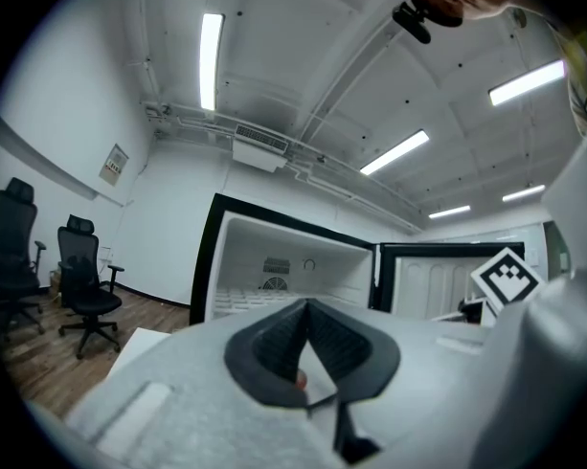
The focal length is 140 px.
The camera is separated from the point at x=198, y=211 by 2.3 m.
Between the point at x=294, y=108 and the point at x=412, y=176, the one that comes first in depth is the point at x=294, y=108.
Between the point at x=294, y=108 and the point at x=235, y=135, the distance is 1.0 m.
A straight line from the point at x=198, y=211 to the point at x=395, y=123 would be 3.8 m long.
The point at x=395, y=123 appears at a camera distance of 1.8 m.
